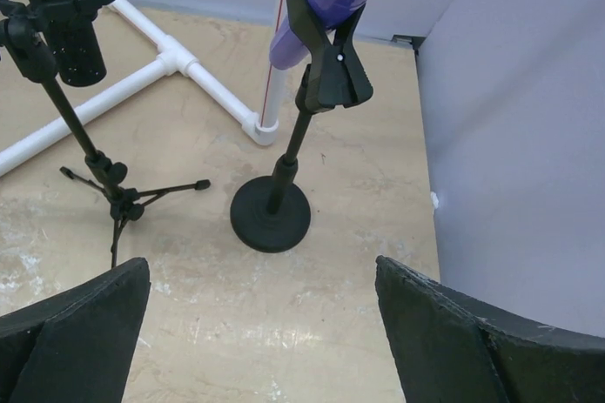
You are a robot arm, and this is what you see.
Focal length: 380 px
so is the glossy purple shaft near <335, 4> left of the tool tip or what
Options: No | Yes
No
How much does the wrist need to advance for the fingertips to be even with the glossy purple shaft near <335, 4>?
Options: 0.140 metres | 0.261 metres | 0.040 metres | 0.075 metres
0.140 metres
